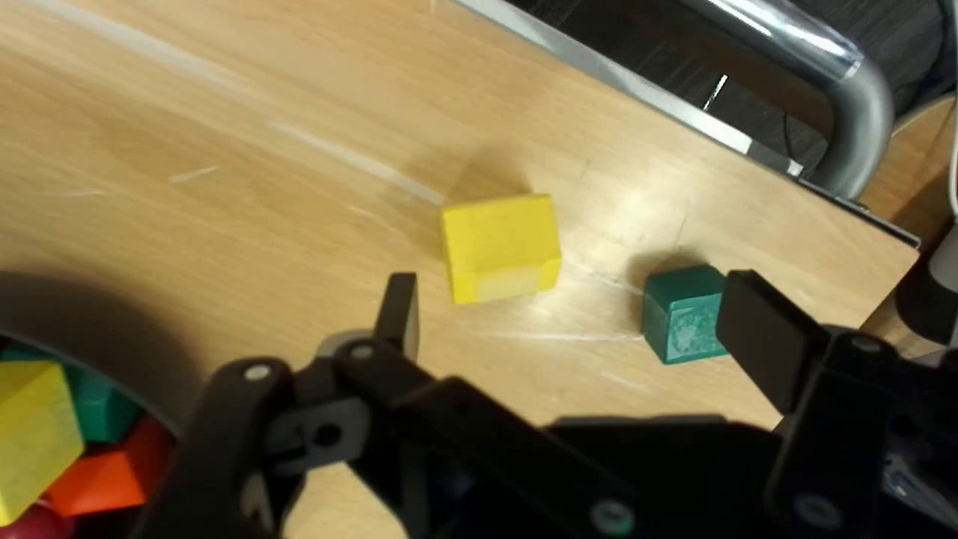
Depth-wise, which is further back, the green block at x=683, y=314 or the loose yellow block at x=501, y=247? That's the green block.
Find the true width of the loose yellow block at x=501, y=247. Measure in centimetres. My estimate is 4 cm.
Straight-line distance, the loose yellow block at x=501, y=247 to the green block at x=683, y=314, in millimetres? About 92 mm, straight-line.
